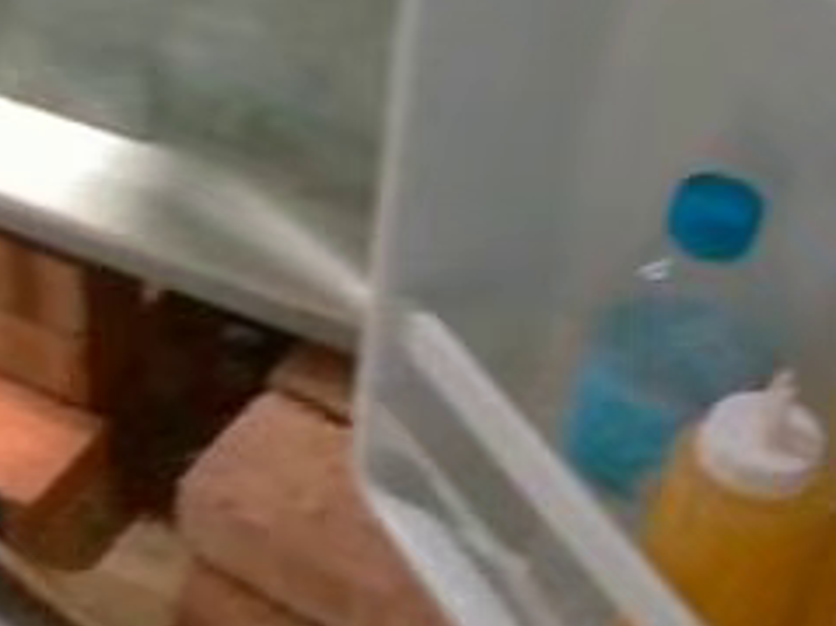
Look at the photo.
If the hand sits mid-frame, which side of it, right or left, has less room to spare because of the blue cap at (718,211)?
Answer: Right
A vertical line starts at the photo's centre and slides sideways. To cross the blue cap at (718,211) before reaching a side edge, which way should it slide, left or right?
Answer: Right
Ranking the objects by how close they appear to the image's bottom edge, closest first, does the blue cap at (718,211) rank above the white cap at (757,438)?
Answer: No
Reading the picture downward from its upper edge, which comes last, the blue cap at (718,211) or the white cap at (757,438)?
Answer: The white cap
